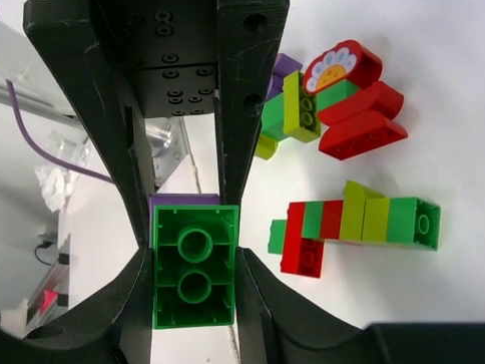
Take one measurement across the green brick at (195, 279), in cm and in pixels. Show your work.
Physical span: about 4.7 cm
Opposite edges: (194, 205), (196, 326)
Span in the image = sqrt((196 - 194)^2 + (326 - 205)^2) = 121 px
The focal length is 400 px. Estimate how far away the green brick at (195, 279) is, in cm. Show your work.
Depth = focal length * physical span / span in the image = 400 * 4.7 / 121 = 15.5 cm
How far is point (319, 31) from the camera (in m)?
0.42
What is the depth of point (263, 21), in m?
0.12
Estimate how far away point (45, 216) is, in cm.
136.9
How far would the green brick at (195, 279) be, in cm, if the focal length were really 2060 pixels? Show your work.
Depth = focal length * physical span / span in the image = 2060 * 4.7 / 121 = 80.0 cm
